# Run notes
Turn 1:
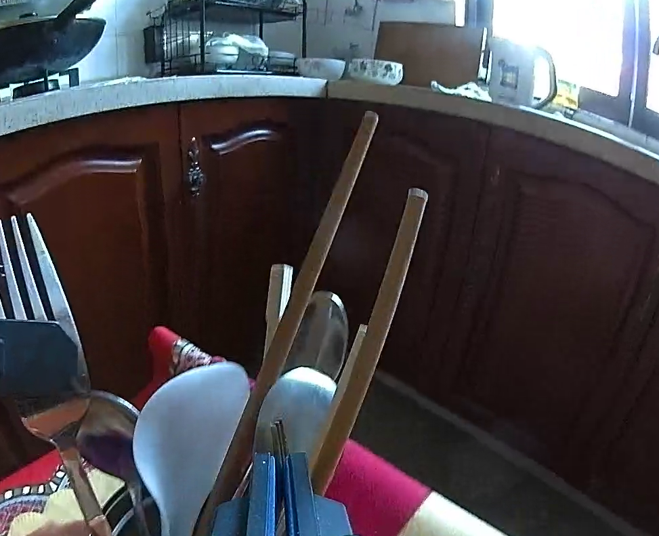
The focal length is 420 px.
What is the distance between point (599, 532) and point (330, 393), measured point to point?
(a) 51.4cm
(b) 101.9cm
(b)
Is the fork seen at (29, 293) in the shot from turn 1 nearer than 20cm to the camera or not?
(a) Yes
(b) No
(a)
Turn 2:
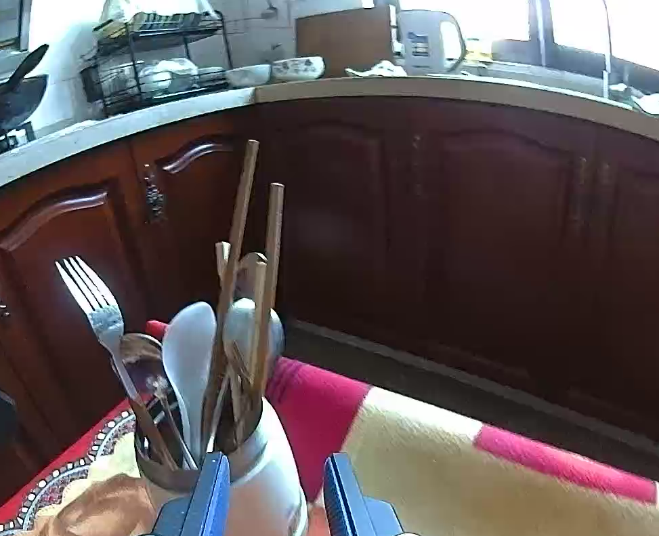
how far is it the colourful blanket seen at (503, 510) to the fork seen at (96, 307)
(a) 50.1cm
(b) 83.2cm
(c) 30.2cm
(c)
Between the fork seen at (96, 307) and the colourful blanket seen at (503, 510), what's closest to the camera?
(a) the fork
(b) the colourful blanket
(a)
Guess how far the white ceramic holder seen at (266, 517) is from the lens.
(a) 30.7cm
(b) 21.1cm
(b)
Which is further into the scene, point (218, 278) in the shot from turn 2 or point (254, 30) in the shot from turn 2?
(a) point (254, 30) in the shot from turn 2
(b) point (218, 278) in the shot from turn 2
(a)
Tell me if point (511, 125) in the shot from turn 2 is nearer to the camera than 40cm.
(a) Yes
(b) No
(b)
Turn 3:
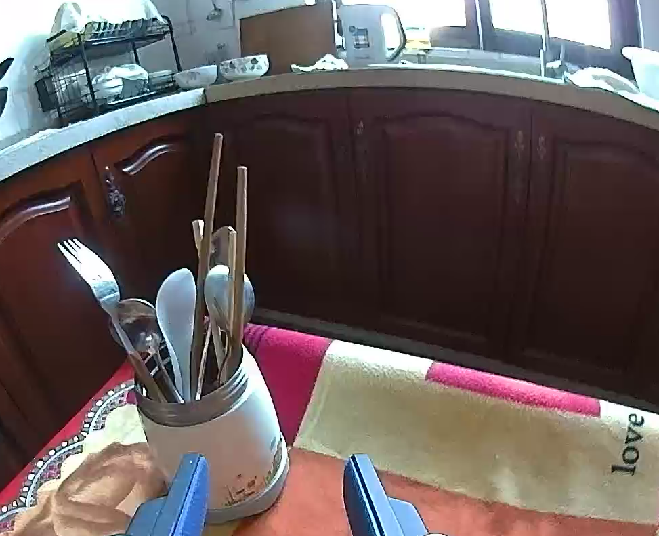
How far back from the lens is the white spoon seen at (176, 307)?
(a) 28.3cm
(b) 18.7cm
(a)
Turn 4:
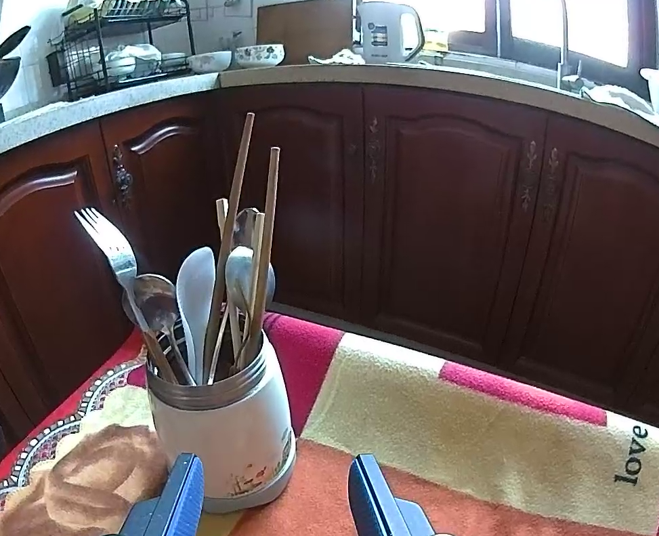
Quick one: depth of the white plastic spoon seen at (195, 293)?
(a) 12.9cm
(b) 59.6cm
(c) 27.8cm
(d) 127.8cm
(c)
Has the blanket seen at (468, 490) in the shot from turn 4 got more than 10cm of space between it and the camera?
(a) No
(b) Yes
(b)
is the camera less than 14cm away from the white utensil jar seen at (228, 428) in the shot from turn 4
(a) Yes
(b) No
(b)
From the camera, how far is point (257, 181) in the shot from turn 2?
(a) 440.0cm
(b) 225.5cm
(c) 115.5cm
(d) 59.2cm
(c)
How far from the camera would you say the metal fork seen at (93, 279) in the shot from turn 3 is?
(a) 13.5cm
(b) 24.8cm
(b)
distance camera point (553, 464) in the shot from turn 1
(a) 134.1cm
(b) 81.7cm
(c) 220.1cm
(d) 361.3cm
(b)
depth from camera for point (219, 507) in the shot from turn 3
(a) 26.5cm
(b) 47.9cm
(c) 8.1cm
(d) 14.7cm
(a)
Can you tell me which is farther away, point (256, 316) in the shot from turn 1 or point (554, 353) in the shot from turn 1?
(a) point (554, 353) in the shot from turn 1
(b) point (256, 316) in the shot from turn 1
(b)
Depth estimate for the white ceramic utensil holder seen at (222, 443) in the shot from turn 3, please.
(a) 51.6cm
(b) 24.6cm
(b)
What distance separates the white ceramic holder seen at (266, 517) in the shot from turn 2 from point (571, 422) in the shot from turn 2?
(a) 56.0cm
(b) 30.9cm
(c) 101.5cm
(c)
